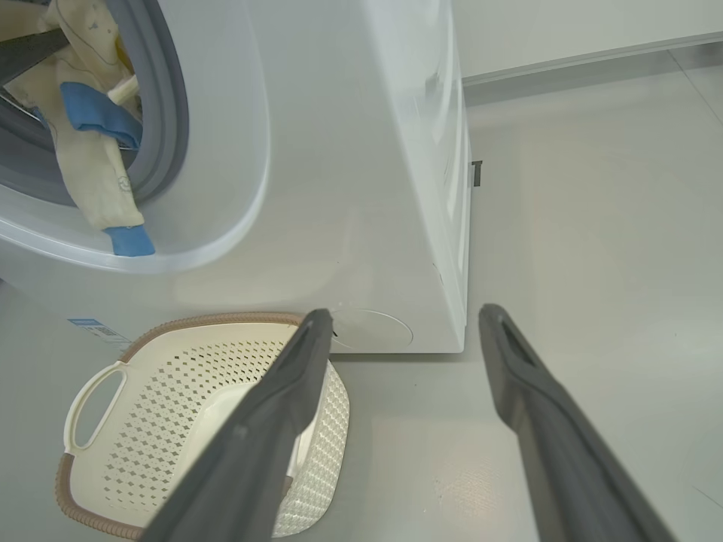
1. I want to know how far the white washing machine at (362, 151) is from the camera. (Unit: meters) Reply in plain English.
Along the camera's viewing axis, the white washing machine at (362, 151) is 0.25 m out.
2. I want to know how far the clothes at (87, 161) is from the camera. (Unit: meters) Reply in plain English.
Along the camera's viewing axis, the clothes at (87, 161) is 0.34 m out.
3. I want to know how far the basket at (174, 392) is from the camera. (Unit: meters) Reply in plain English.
Along the camera's viewing axis, the basket at (174, 392) is 0.56 m out.
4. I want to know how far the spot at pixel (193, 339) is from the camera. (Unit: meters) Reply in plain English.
Along the camera's viewing axis, the spot at pixel (193, 339) is 0.53 m out.
